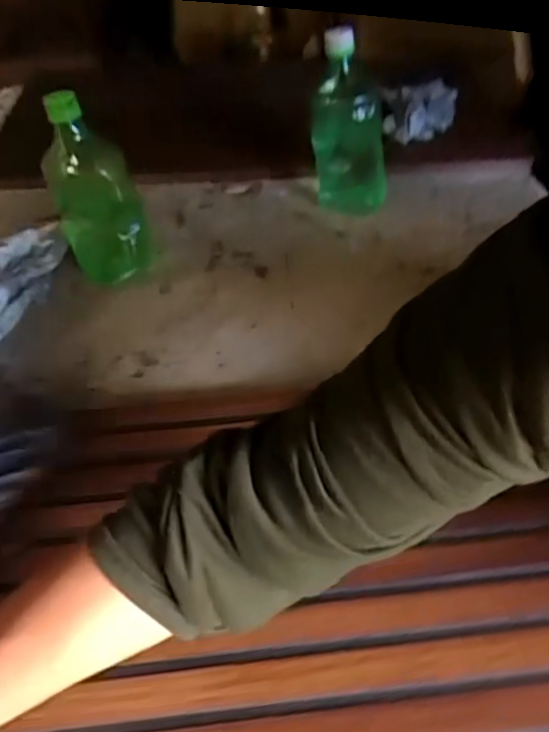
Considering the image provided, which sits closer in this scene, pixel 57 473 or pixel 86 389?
pixel 57 473

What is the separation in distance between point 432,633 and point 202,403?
257 mm

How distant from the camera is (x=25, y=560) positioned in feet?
1.353

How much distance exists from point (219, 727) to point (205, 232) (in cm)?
50.2

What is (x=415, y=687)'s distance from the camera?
0.355 m

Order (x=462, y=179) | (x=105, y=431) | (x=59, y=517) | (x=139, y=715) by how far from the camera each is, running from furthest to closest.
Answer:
1. (x=462, y=179)
2. (x=105, y=431)
3. (x=59, y=517)
4. (x=139, y=715)

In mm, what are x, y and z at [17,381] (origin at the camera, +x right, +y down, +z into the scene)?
(-246, 15, 538)

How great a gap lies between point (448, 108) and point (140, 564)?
885mm

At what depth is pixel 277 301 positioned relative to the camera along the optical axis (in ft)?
2.028

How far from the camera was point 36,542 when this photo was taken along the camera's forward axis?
16.51 inches

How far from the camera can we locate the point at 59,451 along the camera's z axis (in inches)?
17.88

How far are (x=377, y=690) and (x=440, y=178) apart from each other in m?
0.643

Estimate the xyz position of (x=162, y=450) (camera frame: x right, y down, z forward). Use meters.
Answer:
(-0.094, 0.071, 0.473)

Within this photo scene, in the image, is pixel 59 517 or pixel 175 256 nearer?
pixel 59 517

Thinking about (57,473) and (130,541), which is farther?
(57,473)

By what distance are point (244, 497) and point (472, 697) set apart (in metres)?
0.223

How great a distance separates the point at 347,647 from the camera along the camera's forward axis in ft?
1.216

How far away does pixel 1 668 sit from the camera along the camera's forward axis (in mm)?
285

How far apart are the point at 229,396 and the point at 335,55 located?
44.3cm

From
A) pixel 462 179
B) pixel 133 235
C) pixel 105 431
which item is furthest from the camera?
pixel 462 179

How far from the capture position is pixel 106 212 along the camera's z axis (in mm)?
609

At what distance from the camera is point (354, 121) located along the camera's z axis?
0.653 m

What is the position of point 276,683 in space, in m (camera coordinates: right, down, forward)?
(0.001, 0.201, 0.357)
